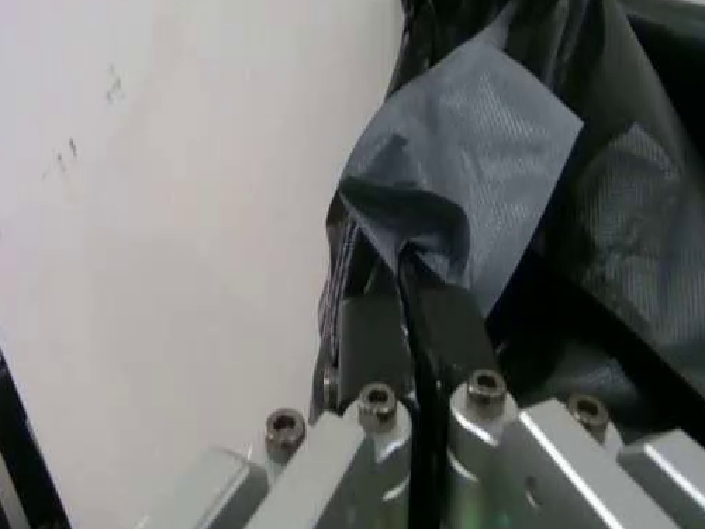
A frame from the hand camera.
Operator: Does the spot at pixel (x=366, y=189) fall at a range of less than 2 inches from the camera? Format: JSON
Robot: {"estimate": false}
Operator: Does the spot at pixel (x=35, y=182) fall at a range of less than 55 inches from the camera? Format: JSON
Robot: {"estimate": true}
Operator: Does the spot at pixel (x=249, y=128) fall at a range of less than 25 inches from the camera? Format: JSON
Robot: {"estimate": true}
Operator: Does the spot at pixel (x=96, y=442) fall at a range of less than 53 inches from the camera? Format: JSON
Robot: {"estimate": true}
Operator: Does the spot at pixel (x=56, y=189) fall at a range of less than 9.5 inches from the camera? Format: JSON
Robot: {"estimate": false}
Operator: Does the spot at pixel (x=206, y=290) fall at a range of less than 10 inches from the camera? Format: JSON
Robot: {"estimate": false}
